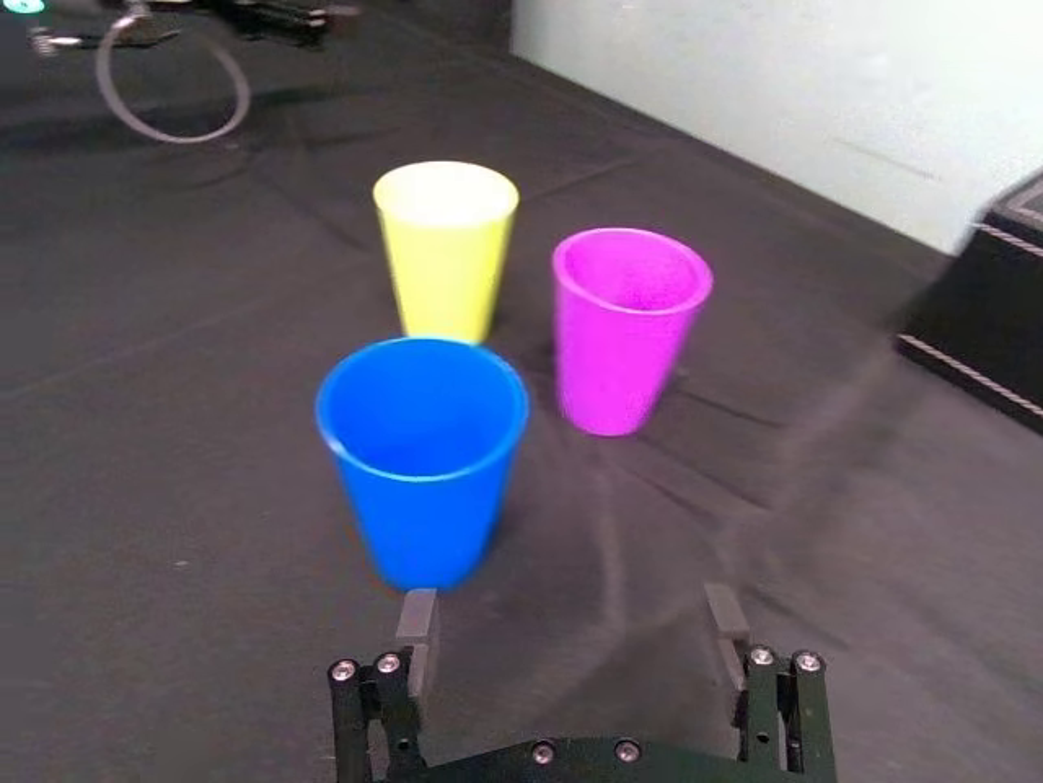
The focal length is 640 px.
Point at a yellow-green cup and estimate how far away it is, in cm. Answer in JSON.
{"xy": [447, 247], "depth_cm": 28.6}
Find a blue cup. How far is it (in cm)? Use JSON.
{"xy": [422, 452], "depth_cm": 26.1}
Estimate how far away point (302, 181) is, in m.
0.464
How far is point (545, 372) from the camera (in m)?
0.343
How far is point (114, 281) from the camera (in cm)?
36.3
